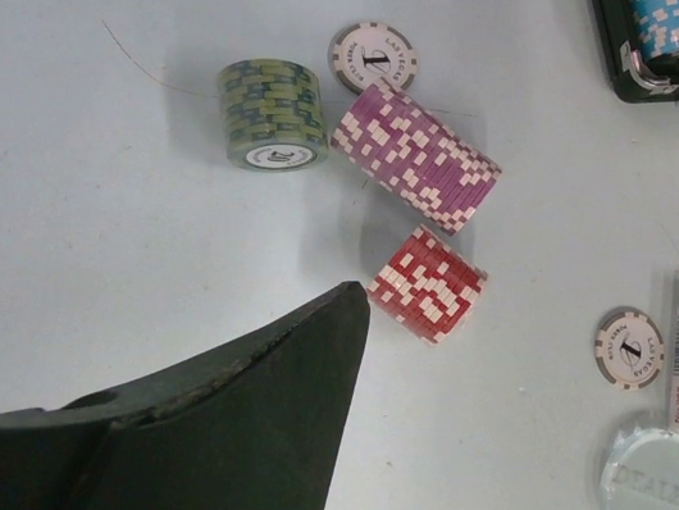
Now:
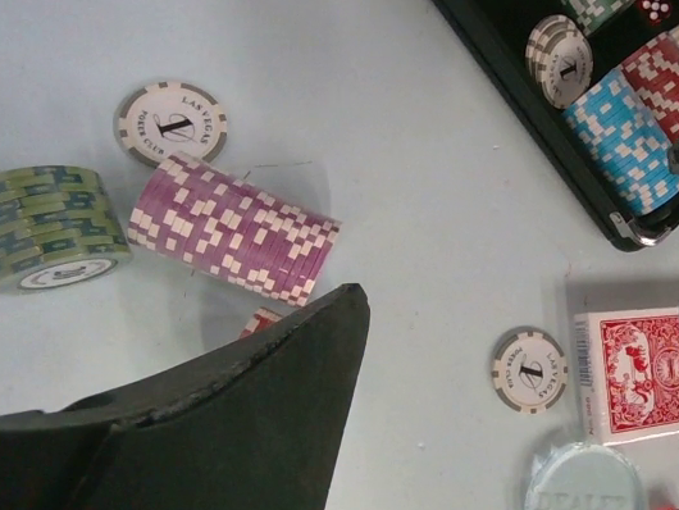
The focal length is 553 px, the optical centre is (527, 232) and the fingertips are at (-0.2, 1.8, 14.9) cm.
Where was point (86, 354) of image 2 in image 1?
[270, 235]
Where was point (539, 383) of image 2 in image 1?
[636, 362]
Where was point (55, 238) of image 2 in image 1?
[286, 121]
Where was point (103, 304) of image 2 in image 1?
[291, 194]
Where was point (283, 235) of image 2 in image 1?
[459, 163]
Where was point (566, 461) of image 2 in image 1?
[647, 443]
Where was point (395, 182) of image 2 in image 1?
[543, 150]
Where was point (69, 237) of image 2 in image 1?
[296, 123]
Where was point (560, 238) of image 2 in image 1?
[676, 236]
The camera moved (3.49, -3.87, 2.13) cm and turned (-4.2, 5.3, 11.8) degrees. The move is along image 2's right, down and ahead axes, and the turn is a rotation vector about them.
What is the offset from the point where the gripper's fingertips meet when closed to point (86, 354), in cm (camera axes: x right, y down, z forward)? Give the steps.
Same point in image 1: (270, 235)
Lens distortion: small
Corrected for the turn = (270, 235) rotated by (4.2, -5.3, -11.8) degrees = (208, 254)
Parallax in x = 208 - 86 = 122 px
Pixels from centre = 208 - 527 = -319 px
Depth = (focal length · move right - pixels from centre · move ahead) / parallax = (553 · 3.49 - (-319) · 2.13) / 122 = (1929.97 - (-679.47)) / 122 = 2609.44 / 122 = 21.4 cm
Right of the camera ≈ -17.3 cm
Down from the camera ≈ 4.8 cm
Offset = (right, down, depth) - fingertips = (-17.3, 4.8, 21.4) - (-0.2, 1.8, 14.9) = (-17.1, 3.0, 6.5) cm
Between the fingers? no
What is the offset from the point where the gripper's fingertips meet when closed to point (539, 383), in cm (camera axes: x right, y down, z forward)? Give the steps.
Same point in image 1: (636, 362)
Lens distortion: small
Corrected for the turn = (636, 362) rotated by (4.2, -5.3, -11.8) degrees = (602, 299)
Parallax in y = 299 - 383 = -84 px
Pixels from centre = 299 - 232 = 67 px
Depth = (focal length · move down - pixels from centre · move ahead) / parallax = (553 · (-3.87) - 67 · 2.13) / (-84) = (-2140.11 - 142.71) / (-84) = -2282.82 / (-84) = 27.2 cm
Right of the camera = (x - centre x) · depth / focal length = (539 - 527) · 27.2 / 553 = 0.6 cm
Down from the camera = (y - centre y) · depth / focal length = (383 - 232) · 27.2 / 553 = 7.4 cm
Offset = (right, down, depth) - fingertips = (0.6, 7.4, 27.2) - (-0.2, 1.8, 14.9) = (0.8, 5.6, 12.3) cm
Between the fingers? no
